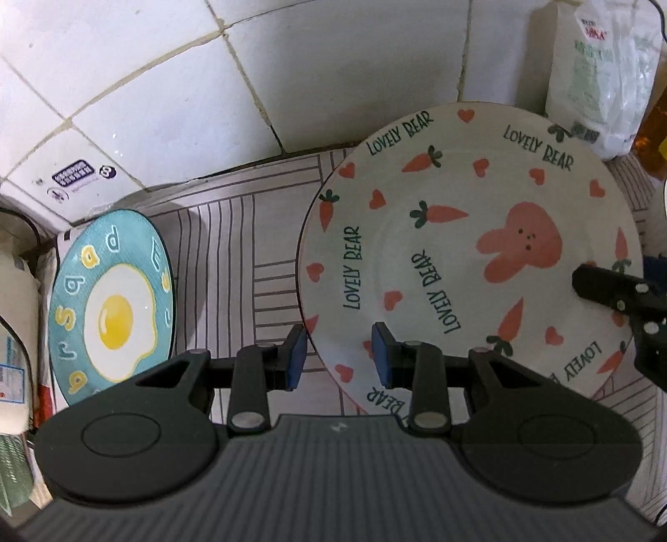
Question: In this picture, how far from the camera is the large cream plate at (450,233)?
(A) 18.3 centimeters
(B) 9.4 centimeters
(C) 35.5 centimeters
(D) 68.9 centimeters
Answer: (A)

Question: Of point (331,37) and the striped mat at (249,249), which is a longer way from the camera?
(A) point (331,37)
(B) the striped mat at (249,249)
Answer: (B)

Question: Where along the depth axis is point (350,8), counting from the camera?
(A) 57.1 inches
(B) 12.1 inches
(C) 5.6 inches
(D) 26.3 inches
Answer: (C)

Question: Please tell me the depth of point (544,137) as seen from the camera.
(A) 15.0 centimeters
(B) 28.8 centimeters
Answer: (A)

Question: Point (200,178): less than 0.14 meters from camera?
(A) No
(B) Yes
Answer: (A)

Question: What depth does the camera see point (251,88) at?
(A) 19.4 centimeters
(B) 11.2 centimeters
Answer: (A)

